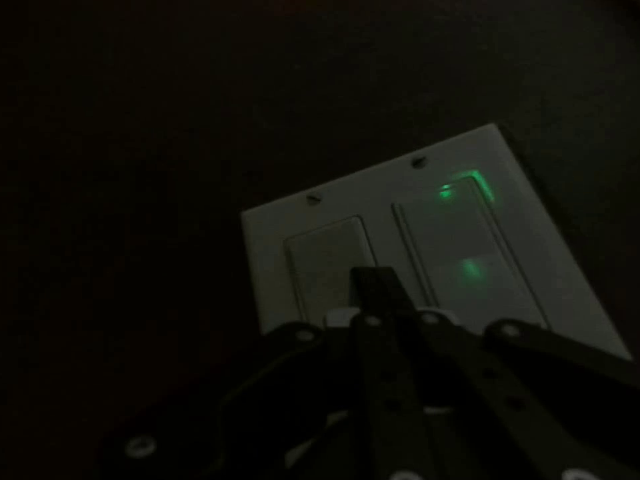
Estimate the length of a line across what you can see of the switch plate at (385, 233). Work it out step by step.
Actual span ≈ 12.2 cm
Edges: (241, 217), (564, 242)
Apparent span = √((564 - 241)² + (242 - 217)²) = 324 px
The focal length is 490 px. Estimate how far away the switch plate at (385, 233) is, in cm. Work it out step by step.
Distance from the camera = focal length × actual span / apparent span = 490 × 12.2 / 324 = 18.5 cm
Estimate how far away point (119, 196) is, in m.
0.243
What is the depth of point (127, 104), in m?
0.268
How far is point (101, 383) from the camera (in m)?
0.206
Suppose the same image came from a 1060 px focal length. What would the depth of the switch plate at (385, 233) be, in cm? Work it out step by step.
Distance from the camera = focal length × actual span / apparent span = 1060 × 12.2 / 324 = 39.9 cm
